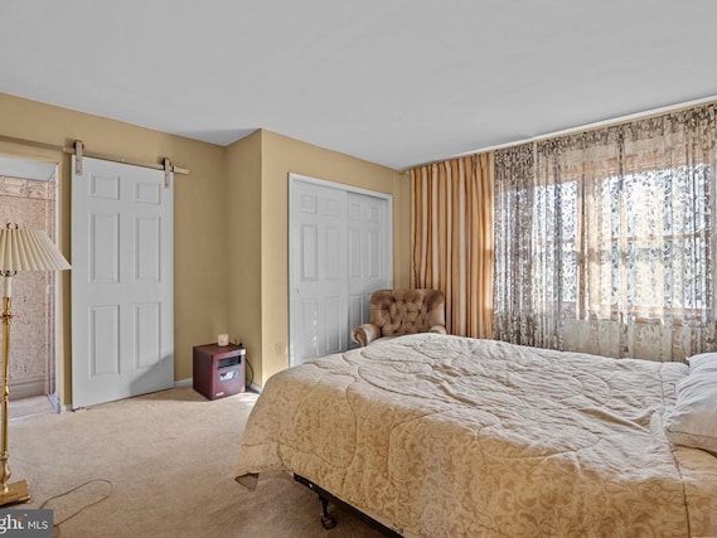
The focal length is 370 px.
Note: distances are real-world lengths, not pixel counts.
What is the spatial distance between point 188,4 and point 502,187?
3.11 metres

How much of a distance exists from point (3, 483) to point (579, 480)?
260 cm

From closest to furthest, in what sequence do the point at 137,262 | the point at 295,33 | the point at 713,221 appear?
the point at 295,33
the point at 713,221
the point at 137,262

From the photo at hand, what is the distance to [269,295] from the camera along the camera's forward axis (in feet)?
11.7

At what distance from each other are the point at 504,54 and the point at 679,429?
210cm

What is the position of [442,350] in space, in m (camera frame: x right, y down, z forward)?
(0.57, 0.55, 2.49)

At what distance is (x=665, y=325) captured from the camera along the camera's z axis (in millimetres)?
2946

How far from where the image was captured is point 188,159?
150 inches

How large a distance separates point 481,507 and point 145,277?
11.2ft

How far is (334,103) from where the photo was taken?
295cm

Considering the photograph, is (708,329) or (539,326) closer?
(708,329)

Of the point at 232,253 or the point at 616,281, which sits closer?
the point at 616,281

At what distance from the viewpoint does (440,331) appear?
3.84 m

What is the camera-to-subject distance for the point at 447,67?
238 cm

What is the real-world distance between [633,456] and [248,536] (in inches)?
61.4

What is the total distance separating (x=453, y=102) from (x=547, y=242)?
5.42 ft

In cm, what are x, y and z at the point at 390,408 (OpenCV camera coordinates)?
(13, 56, 149)

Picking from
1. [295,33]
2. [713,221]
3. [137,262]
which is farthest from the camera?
[137,262]

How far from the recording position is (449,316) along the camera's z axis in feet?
14.1

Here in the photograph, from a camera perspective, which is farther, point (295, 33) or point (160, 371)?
point (160, 371)

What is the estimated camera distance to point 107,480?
83.7 inches

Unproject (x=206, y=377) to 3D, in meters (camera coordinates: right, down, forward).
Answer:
(-1.39, 0.99, 3.45)

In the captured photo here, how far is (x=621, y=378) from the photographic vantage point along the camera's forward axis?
1817 millimetres
